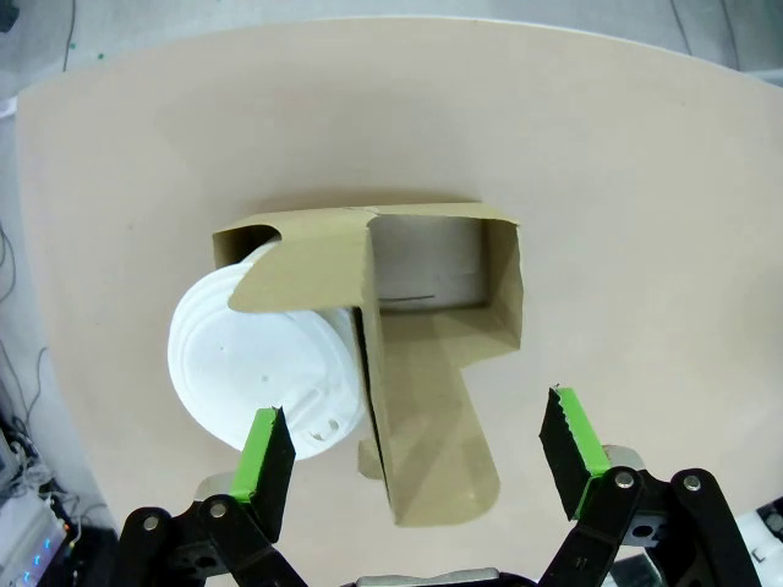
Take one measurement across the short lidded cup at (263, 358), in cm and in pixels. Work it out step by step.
True span ≈ 8.9 cm
Endpoints: (194, 284), (340, 440)
Span in the image = √((340 − 194)² + (440 − 284)²) = 214 px
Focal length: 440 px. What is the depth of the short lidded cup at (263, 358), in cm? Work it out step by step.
Depth = focal length × true span / span in the image = 440 × 8.9 / 214 = 18.3 cm
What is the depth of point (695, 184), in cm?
32.8
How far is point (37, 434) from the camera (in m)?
1.374
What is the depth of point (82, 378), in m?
0.356
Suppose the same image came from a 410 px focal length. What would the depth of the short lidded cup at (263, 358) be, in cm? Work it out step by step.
Depth = focal length × true span / span in the image = 410 × 8.9 / 214 = 17.1 cm
